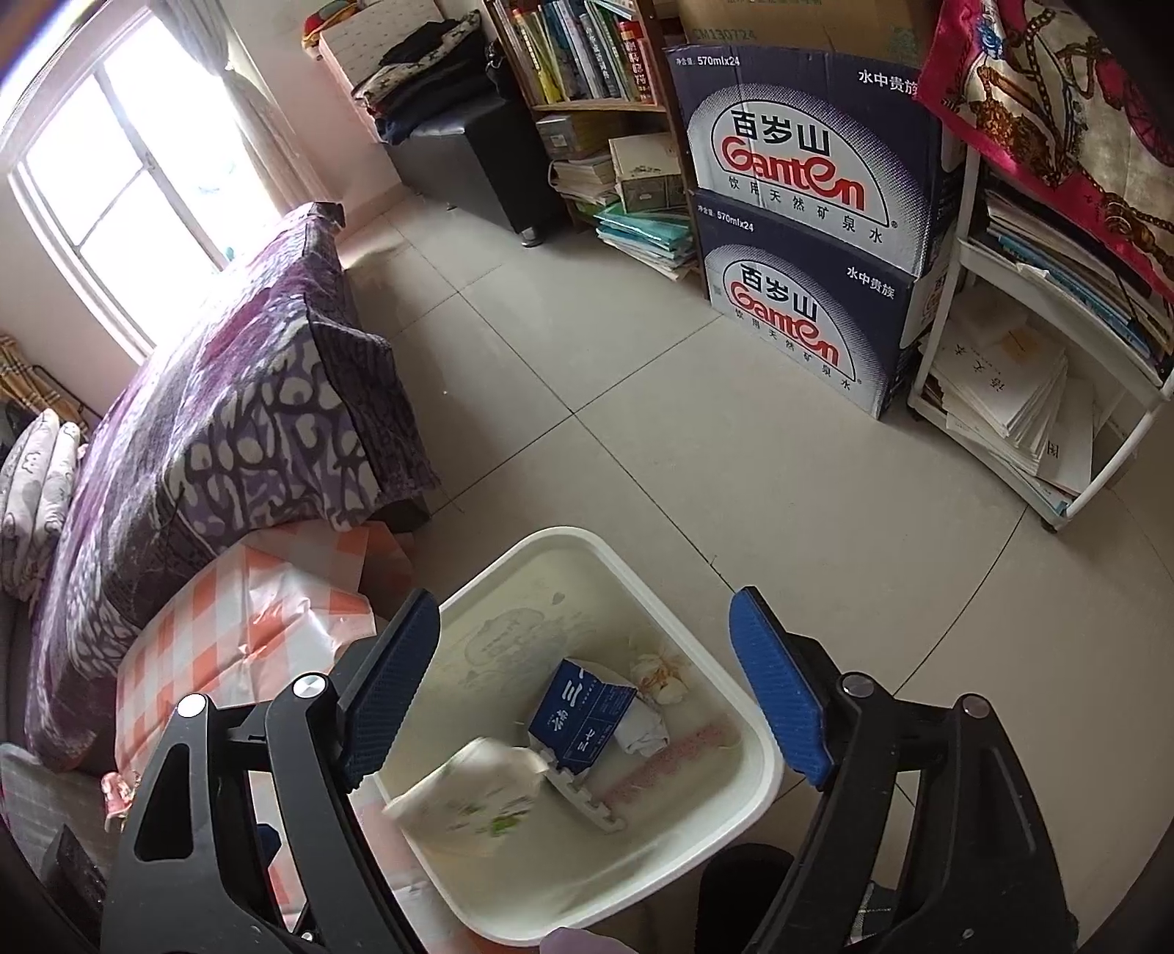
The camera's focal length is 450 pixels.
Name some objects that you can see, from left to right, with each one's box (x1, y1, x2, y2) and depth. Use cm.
1. white plastic trash bin: [377, 528, 783, 947], 34.4 cm
2. black leather ottoman: [385, 94, 566, 245], 81.0 cm
3. blue water bottle box: [528, 659, 637, 775], 40.6 cm
4. paper stack: [551, 152, 619, 215], 80.7 cm
5. paper stack: [597, 202, 696, 280], 67.9 cm
6. blue cardboard carton: [694, 190, 949, 418], 46.9 cm

